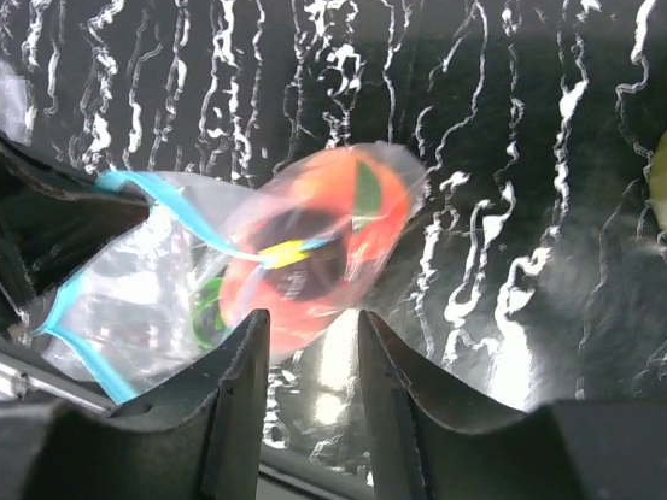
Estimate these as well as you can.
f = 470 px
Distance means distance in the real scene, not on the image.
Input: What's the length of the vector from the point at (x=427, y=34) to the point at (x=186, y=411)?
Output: 39.8cm
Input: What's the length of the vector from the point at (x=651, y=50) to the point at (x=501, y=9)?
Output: 11.1cm
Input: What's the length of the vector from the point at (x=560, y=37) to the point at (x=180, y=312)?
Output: 43.4cm
